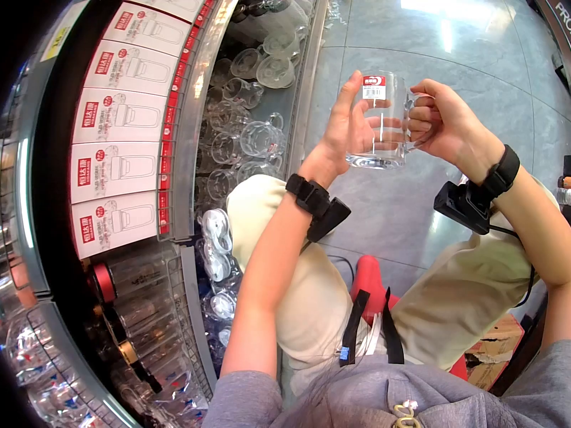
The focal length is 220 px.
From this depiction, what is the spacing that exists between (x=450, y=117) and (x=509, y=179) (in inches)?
3.29

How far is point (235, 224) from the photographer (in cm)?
33.0

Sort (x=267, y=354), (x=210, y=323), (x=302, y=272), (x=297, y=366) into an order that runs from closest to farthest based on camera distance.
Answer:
(x=267, y=354)
(x=302, y=272)
(x=297, y=366)
(x=210, y=323)

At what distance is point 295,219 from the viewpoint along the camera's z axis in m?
0.271

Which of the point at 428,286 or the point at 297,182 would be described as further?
the point at 428,286

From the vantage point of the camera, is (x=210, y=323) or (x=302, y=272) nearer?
(x=302, y=272)

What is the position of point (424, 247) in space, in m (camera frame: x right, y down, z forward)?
(0.502, 0.115, 0.672)

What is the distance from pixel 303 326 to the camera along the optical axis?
1.171ft

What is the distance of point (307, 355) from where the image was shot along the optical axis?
0.364 metres

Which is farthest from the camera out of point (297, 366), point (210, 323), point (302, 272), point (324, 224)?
point (210, 323)

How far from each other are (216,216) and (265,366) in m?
0.362

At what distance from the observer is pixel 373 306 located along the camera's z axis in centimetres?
51.6

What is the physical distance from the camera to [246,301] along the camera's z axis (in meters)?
0.281

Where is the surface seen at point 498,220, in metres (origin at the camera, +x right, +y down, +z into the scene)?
(0.306, 0.001, 0.206)

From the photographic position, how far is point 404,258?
2.339 feet

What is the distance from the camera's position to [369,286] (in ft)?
1.997

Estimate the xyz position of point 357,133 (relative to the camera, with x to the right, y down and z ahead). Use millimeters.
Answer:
(94, -110, 271)

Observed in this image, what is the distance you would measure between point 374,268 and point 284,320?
471mm

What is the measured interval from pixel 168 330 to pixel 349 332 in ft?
1.361

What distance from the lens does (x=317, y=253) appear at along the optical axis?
14.59 inches

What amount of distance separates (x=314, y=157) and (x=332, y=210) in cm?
8.3

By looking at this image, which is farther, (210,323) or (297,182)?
(210,323)

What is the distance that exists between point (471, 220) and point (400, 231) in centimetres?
58.9
